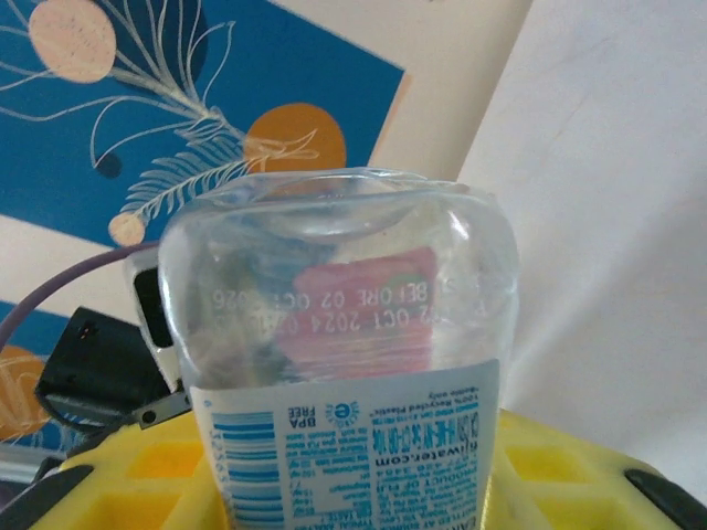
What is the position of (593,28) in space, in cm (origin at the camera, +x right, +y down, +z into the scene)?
(28.0, -27.3, 49.5)

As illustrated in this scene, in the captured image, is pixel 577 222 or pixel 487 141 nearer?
pixel 577 222

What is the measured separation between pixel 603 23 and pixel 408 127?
0.955 feet

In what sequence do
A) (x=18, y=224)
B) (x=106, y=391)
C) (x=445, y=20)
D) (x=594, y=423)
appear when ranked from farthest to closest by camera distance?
(x=445, y=20)
(x=18, y=224)
(x=594, y=423)
(x=106, y=391)

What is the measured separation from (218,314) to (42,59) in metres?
0.685

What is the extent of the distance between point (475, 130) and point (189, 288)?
73.4 cm

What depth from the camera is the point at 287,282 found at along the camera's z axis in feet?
0.210

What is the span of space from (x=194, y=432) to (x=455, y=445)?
1.71 inches

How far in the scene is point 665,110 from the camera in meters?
0.375

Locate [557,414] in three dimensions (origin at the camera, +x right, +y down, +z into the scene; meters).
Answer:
(0.181, 0.131, 0.378)

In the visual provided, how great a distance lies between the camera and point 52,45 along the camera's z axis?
55.9 centimetres

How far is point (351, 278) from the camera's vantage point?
0.210 feet

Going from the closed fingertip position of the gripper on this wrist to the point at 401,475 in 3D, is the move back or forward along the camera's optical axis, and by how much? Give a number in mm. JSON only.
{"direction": "back", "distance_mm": 34}

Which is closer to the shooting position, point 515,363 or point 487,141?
point 515,363

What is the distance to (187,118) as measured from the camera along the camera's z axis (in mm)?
617

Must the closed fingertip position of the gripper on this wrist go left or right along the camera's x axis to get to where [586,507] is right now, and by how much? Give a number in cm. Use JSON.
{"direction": "right", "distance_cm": 3.1}

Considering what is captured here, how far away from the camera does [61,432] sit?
69.4 centimetres

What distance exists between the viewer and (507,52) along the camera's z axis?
0.702m

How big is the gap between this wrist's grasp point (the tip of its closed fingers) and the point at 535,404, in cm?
36.5

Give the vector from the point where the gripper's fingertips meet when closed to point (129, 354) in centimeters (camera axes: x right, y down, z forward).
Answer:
(-13.1, 1.9, 15.9)

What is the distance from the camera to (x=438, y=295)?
0.219ft

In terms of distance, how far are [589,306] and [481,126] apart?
0.376 metres

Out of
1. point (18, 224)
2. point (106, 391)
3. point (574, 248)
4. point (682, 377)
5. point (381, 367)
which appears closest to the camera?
point (381, 367)

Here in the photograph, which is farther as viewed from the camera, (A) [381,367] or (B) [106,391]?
(B) [106,391]

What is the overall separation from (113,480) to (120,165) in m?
0.649

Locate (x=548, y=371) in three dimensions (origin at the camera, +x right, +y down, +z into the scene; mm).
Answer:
(183, 99, 401)

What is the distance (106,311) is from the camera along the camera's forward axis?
65.9cm
